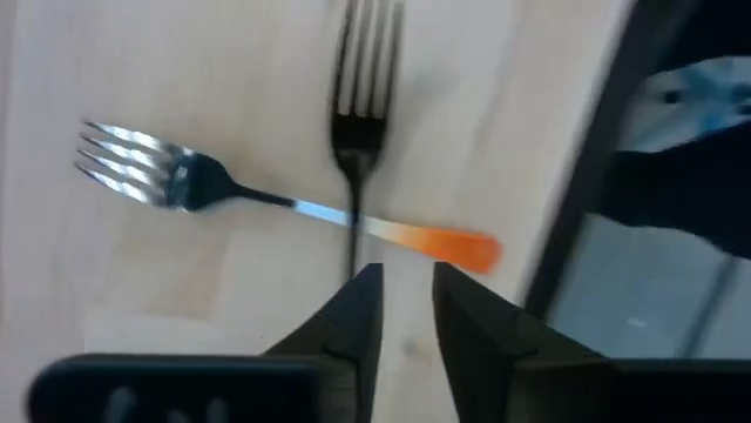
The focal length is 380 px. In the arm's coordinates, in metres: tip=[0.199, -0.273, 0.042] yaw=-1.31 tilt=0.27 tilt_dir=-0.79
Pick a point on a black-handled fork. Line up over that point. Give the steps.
Black-handled fork: pixel (354, 131)
Where the gripper would land: (373, 235)
Gap right in the picture ≈ -0.007 m
Gap up in the picture ≈ 0.042 m
Picture right, in the arm's axes = (cos(yaw), sin(yaw)) = (cos(-1.31), sin(-1.31)) = (0.258, -0.966)
Picture up, in the arm's axes = (-sin(yaw), cos(yaw)) = (0.966, 0.258)
Move = gap right × picture right + gap up × picture up = -0.007 × (0.258, -0.966) + 0.042 × (0.966, 0.258) = (0.039, 0.018) m
Goal = tip + move = (0.199, -0.273) + (0.039, 0.018) = (0.238, -0.255) m
Distance to move = √(0.039² + 0.018²) = 0.043 m
Lined up to begin with (within 0.02 m)? 0.043 ≥ 0.02, so no
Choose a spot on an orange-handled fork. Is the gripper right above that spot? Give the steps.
Orange-handled fork: pixel (295, 205)
Where the gripper would land: (373, 235)
Gap right in the picture ≈ -0.031 m
Gap up in the picture ≈ 0.015 m
Picture right, in the arm's axes = (cos(yaw), sin(yaw)) = (cos(-1.31), sin(-1.31)) = (0.258, -0.966)
Picture up, in the arm's axes = (-sin(yaw), cos(yaw)) = (0.966, 0.258)
Move = gap right × picture right + gap up × picture up = -0.031 × (0.258, -0.966) + 0.015 × (0.966, 0.258) = (0.006, 0.034) m
Goal = tip + move = (0.199, -0.273) + (0.006, 0.034) = (0.205, -0.239) m
Distance to move = √(0.006² + 0.034²) = 0.035 m
Lined up (within 0.02 m)? 0.035 ≥ 0.02, so no
